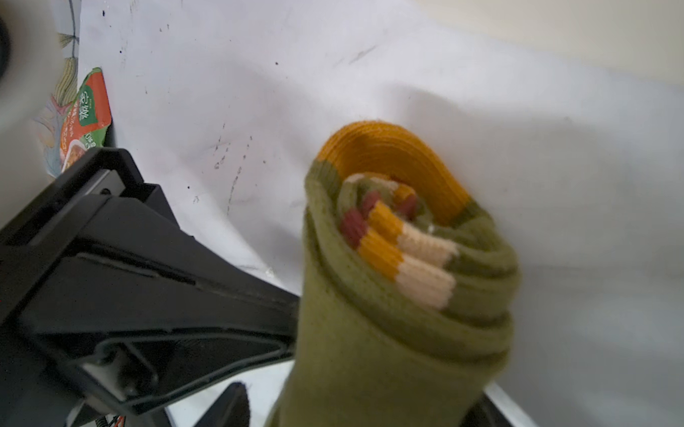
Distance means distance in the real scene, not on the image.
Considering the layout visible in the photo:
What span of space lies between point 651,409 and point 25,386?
0.521 ft

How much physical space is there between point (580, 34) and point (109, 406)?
18.0cm

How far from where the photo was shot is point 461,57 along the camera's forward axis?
0.102 m

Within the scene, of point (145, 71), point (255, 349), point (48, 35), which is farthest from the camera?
point (145, 71)

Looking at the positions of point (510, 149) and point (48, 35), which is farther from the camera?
point (510, 149)

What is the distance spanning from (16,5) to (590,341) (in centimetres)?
14.7

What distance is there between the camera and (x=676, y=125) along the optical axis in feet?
0.238

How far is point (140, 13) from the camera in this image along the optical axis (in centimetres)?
27.7

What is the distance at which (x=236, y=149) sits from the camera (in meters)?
0.192

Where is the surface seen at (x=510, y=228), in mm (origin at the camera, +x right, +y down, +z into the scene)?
(49, 4, 98)

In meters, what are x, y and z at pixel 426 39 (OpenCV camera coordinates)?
(0.028, -0.053, 0.109)

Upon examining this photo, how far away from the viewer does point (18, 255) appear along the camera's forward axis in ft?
0.324

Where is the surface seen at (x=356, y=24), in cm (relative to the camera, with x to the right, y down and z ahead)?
(0.6, -6.8, 12.9)

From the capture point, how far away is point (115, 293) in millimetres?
97

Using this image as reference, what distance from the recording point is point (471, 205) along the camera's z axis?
0.334 feet

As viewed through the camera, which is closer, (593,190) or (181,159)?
(593,190)

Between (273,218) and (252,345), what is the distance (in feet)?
0.218

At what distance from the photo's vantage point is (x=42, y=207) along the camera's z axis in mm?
114

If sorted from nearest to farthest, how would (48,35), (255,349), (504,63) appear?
(48,35)
(504,63)
(255,349)

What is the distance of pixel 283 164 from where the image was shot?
6.47 inches

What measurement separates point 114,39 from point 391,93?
329 millimetres

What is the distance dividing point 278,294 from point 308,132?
2.79 inches
